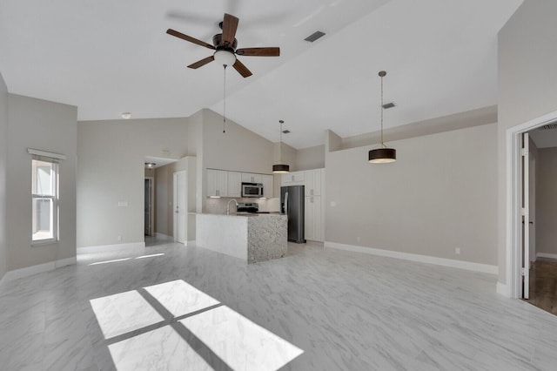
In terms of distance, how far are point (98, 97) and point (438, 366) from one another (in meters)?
6.08

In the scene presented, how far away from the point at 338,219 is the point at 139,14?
593 centimetres

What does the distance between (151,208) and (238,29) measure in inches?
295

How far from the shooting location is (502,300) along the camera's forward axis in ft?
11.3

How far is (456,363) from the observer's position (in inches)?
82.3

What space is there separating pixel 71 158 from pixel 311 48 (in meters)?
4.84

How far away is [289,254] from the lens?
6.32m

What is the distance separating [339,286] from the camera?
394 cm

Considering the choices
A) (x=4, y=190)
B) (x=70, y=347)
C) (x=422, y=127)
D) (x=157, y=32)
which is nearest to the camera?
(x=70, y=347)

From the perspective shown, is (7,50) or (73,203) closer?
(7,50)

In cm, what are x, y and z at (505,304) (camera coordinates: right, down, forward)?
(275, 144, 330)

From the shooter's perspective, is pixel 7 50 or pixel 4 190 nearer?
pixel 7 50

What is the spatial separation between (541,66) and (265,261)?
4.99m

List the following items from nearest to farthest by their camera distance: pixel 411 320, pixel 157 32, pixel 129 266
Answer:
pixel 411 320
pixel 157 32
pixel 129 266

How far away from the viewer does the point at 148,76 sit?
4.52 meters

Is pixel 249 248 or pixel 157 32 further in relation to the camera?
pixel 249 248

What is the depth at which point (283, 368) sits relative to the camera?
2.01 metres

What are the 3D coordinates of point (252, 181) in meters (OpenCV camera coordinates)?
(-0.81, -0.12, 8.52)

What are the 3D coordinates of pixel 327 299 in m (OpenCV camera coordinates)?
(0.62, 1.44, 3.44)

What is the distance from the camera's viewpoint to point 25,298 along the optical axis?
3.45 metres

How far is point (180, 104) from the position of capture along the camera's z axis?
6.53 meters

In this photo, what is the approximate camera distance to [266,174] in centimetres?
892

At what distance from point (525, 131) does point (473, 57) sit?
1.58 metres
